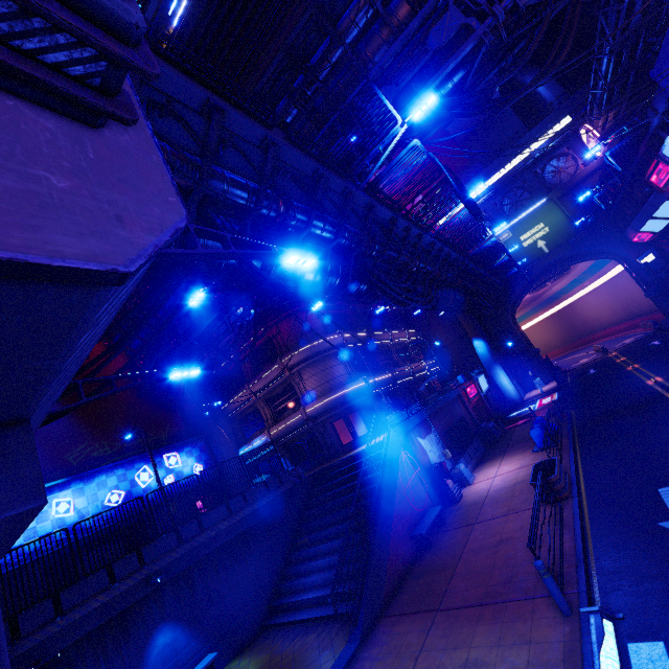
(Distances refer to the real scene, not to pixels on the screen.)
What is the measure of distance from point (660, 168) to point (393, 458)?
2320 centimetres

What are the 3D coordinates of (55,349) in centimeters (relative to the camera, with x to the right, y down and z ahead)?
(-234, 13, 281)

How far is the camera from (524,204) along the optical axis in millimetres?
42531

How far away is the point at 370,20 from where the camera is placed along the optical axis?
1183 centimetres

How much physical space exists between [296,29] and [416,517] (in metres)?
19.9

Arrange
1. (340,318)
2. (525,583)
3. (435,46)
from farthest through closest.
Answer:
(340,318), (435,46), (525,583)

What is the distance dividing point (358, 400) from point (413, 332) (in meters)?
19.4

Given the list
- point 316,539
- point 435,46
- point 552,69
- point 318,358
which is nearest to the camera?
point 552,69

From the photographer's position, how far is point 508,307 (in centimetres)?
4166

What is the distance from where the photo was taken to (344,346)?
2966cm

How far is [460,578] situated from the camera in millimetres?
10586

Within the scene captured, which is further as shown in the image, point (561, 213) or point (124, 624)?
point (561, 213)

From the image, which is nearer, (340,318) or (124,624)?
(124,624)

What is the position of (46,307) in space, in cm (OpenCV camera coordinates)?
(-202, -19, 235)

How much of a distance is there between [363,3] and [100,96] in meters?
13.2

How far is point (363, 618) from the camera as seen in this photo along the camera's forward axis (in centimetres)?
1038

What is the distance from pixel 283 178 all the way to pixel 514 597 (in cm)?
1253

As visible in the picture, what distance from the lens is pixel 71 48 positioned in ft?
7.84

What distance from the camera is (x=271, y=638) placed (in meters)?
12.9

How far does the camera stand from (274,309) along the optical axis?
27484 mm

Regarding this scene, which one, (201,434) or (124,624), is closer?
(124,624)

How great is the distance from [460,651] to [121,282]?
10.5 meters

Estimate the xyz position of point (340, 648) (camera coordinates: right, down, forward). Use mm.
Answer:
(173, 9449, 10062)
